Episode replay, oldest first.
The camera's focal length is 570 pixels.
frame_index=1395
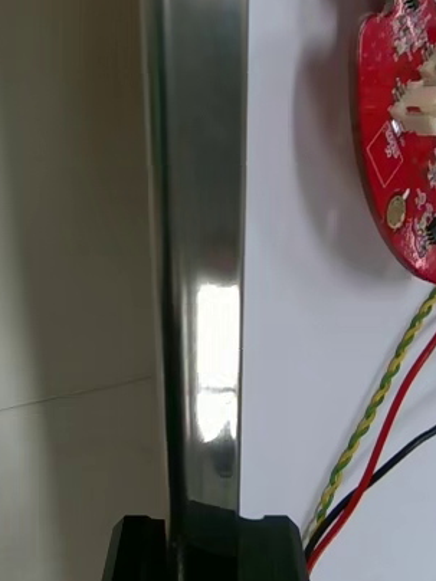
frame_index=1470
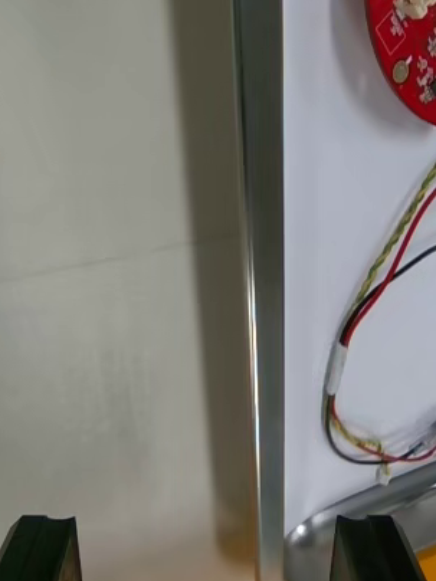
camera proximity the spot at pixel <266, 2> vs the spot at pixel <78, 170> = The spot at pixel <266, 2>
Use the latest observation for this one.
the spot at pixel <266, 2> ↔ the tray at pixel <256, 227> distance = 58 mm
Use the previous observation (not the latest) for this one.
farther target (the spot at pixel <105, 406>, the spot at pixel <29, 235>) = The spot at pixel <105, 406>
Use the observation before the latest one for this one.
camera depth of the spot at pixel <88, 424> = 138 mm
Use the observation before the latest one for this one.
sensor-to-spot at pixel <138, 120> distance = 114 mm
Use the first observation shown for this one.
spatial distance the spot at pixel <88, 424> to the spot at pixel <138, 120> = 73 mm
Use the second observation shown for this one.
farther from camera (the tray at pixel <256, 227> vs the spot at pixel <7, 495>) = The spot at pixel <7, 495>
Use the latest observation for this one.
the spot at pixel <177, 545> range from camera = 257 mm
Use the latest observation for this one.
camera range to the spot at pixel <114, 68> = 145 mm
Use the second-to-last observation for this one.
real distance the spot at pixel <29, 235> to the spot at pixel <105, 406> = 47 mm
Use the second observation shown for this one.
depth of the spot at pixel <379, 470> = 281 mm
